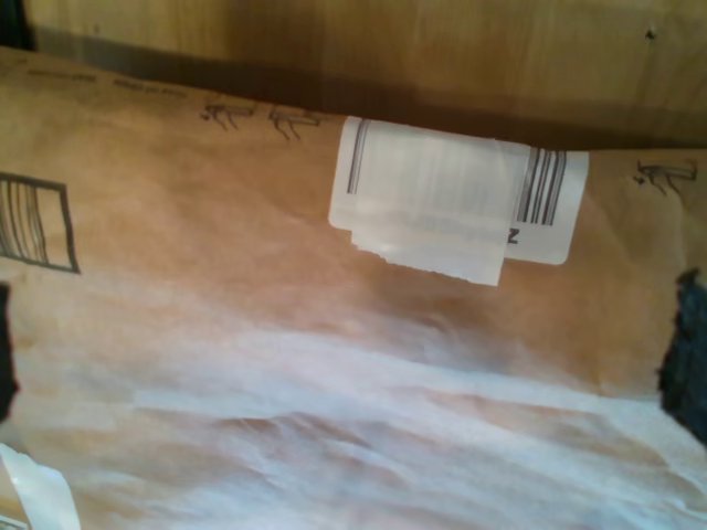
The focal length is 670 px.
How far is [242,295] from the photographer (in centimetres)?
24.0

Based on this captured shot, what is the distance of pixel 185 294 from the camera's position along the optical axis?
0.249 metres

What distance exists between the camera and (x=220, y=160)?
0.221m

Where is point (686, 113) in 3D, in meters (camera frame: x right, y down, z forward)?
(0.128, -0.059, 0.258)

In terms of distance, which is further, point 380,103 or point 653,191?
point 380,103

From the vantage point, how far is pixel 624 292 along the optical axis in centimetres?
20.3

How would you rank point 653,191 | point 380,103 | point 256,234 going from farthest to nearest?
point 380,103, point 256,234, point 653,191

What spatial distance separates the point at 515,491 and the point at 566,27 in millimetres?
187

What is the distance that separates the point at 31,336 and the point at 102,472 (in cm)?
11.6

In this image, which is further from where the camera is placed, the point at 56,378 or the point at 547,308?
the point at 56,378

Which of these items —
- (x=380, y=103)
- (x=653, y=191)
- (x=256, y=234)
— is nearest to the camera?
(x=653, y=191)

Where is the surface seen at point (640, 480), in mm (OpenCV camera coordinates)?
(106, 77, 249)

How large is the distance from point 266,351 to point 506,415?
0.308 feet

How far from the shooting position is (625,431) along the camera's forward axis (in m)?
0.237

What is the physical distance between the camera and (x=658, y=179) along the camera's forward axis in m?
0.195

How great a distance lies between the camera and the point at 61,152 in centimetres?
23.5

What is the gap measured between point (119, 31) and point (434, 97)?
0.500 feet

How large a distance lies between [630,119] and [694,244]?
0.089m

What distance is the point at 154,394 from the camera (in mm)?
313

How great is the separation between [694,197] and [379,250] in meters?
0.093

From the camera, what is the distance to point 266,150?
0.217m

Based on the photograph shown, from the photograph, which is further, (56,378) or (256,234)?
(56,378)

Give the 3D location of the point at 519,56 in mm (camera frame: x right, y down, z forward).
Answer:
(67, -84, 267)
